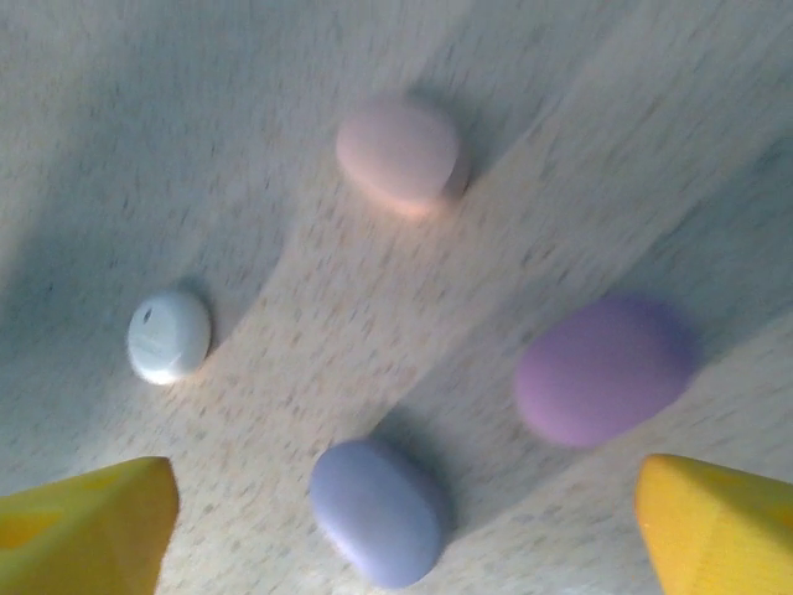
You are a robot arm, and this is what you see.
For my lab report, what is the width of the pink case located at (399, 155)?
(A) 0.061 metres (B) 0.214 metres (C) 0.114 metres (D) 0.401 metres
A
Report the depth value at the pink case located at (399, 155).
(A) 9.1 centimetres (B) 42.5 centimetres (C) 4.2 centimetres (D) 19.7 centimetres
D
